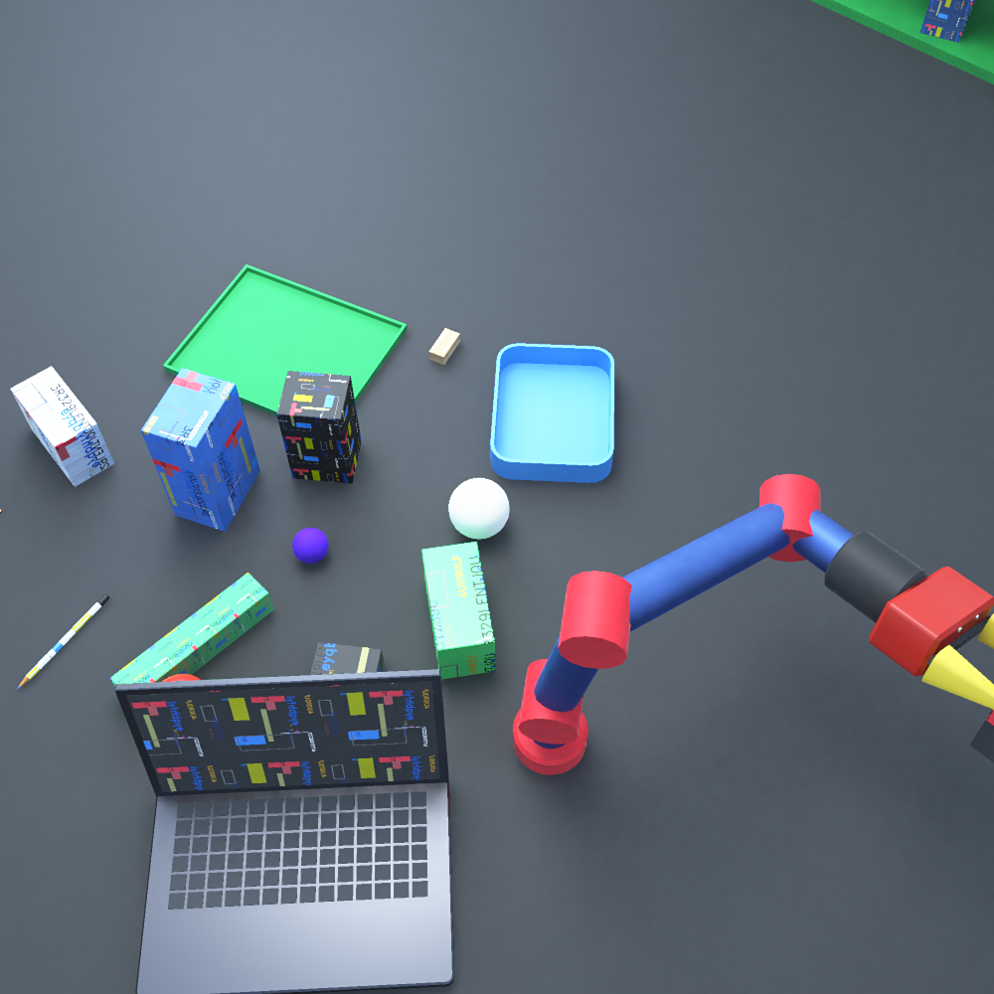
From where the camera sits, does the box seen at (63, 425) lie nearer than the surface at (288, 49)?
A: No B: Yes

B: Yes

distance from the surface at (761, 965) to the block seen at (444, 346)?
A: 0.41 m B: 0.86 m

B: 0.86 m

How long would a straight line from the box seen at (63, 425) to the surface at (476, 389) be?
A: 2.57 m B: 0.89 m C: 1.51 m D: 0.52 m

D: 0.52 m

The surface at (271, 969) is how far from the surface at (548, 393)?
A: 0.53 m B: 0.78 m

B: 0.78 m

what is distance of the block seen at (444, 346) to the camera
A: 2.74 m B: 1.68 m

B: 1.68 m

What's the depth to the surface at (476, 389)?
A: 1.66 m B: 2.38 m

A: 1.66 m

